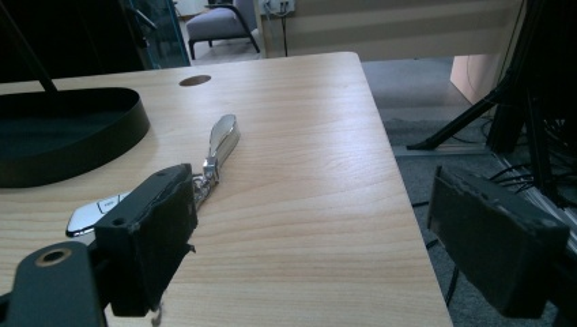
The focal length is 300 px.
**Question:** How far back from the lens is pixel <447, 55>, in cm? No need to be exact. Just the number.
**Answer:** 140

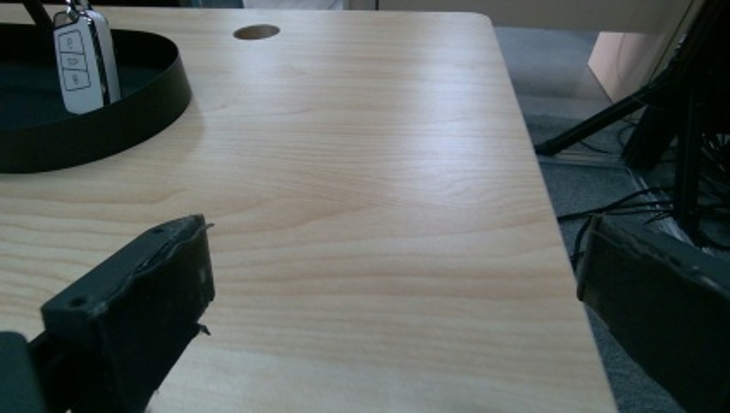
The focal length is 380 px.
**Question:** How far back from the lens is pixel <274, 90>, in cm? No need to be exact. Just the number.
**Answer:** 30

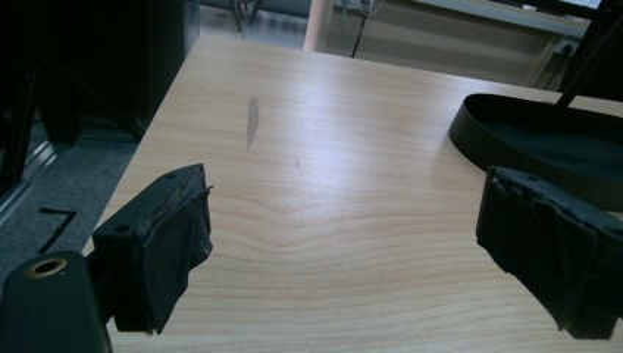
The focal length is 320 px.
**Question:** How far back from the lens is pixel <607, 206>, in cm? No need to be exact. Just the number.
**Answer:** 26

